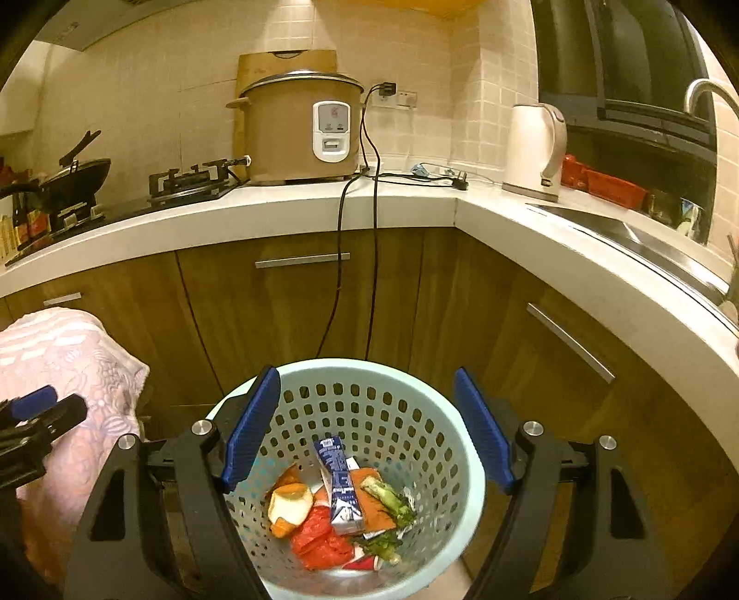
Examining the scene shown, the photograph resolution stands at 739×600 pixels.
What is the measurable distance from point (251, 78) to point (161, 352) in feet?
2.688

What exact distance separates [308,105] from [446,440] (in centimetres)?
55.7

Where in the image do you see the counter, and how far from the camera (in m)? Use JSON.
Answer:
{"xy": [277, 213], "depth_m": 0.358}

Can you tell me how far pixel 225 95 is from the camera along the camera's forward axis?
65.1 cm

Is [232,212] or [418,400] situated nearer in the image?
[418,400]

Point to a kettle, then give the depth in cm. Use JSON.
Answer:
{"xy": [535, 148], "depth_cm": 50.2}

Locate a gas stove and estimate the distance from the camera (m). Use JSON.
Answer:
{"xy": [190, 183], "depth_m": 0.519}

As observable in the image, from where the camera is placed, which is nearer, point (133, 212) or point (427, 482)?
point (427, 482)

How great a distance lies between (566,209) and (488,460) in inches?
20.95

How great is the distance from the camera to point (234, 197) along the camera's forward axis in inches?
15.63

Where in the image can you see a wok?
[79,178]

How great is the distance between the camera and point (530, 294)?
0.308 metres

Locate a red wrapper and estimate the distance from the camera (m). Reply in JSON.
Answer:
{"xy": [319, 540], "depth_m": 0.264}

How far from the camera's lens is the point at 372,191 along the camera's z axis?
411 millimetres

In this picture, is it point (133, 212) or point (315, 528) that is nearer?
point (315, 528)

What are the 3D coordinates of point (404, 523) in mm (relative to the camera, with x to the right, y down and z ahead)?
(47, 296, 290)

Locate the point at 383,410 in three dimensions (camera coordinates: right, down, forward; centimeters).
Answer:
(1.8, 13.4, 32.9)

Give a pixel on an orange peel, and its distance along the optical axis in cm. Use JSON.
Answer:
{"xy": [289, 506], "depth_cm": 27.9}

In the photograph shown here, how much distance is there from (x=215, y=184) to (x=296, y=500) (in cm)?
63.5

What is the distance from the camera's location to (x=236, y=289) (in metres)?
0.410

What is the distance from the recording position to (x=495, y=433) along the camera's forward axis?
0.243ft

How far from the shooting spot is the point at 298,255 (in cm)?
40.9

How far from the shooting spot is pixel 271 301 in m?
0.437
